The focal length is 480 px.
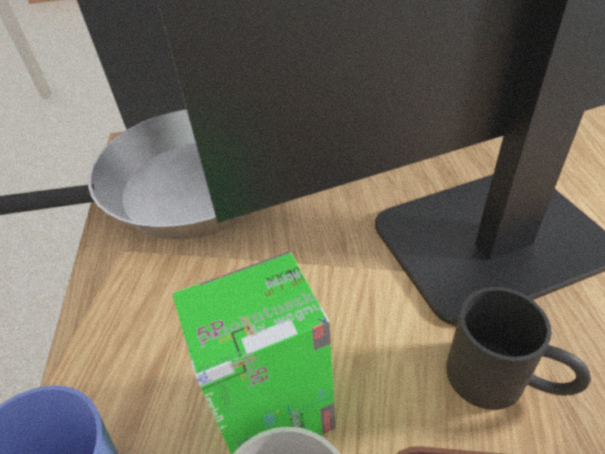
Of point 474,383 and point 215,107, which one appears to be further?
point 474,383

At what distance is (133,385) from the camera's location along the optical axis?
438 millimetres

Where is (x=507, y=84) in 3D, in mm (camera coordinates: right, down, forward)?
(163, -113, 382)

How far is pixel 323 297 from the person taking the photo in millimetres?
491

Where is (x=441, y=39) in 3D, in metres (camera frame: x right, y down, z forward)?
(0.096, -0.129, 0.332)

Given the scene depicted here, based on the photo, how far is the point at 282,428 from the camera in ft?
1.042

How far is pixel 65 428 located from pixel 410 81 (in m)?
0.350

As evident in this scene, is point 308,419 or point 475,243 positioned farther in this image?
point 475,243

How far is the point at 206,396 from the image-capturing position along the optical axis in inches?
11.33

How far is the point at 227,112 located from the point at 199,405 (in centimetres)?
25.5

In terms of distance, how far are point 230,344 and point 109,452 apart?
0.374ft

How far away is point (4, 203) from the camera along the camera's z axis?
54.4 centimetres

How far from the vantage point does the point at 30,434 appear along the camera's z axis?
337 mm

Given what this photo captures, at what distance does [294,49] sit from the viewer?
0.979ft

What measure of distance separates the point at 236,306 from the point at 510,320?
0.241m

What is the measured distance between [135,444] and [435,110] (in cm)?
36.1

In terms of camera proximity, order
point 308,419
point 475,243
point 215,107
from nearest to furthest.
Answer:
point 215,107
point 308,419
point 475,243

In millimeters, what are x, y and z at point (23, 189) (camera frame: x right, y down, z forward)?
(-965, -130, 1687)

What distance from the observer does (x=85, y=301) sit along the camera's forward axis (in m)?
0.512

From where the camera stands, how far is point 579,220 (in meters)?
0.528

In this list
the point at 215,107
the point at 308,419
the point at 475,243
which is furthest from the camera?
the point at 475,243

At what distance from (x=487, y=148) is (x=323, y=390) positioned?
0.442 m
